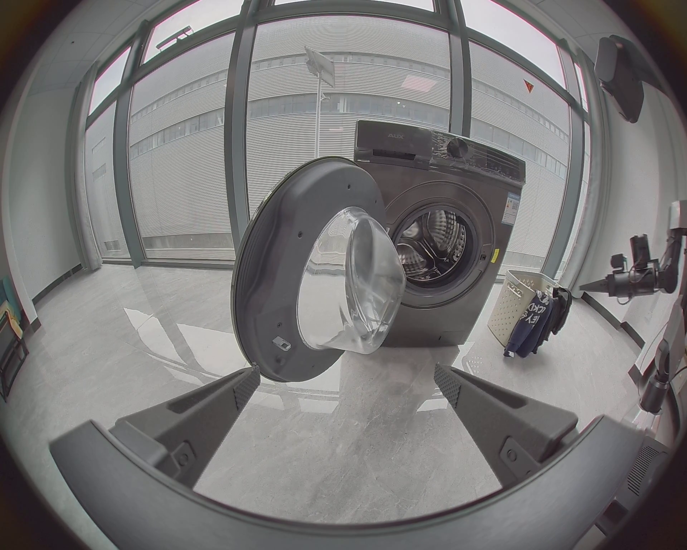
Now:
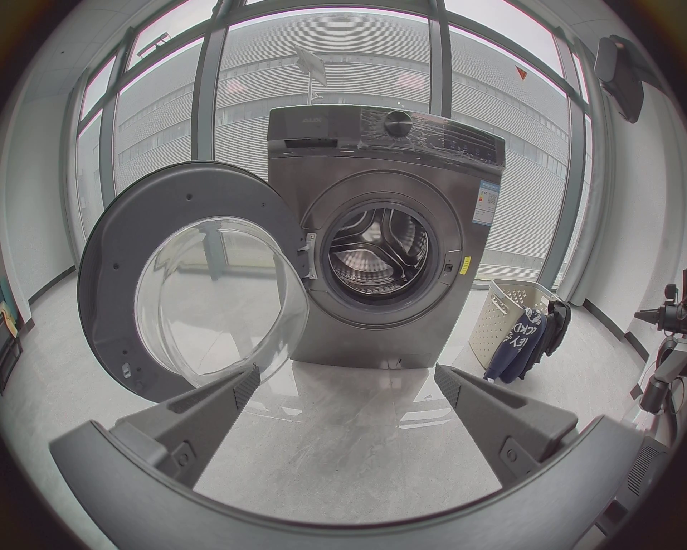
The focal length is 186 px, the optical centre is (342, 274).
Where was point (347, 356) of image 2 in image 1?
[397, 336]
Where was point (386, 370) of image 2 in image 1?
[427, 348]
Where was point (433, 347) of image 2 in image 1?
[466, 325]
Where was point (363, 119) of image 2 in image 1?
[433, 140]
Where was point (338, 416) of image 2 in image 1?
[395, 388]
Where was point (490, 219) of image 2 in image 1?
[513, 221]
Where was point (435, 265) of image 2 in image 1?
[474, 255]
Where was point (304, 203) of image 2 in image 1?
[383, 202]
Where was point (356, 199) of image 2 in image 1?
[424, 202]
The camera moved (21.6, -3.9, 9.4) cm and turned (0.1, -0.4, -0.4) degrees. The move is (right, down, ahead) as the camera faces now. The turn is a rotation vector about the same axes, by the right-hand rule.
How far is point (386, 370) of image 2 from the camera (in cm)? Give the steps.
In image 1: (427, 348)
Lens distortion: too large to triangulate
Depth ~ 69.2 cm
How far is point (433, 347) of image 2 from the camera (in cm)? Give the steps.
In image 1: (466, 325)
Lens distortion: too large to triangulate
Depth ~ 62.1 cm
